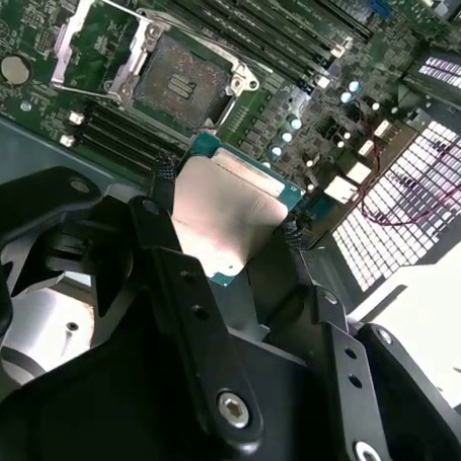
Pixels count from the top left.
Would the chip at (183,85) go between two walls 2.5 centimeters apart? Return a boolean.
False
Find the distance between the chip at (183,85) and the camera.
30.4 centimeters
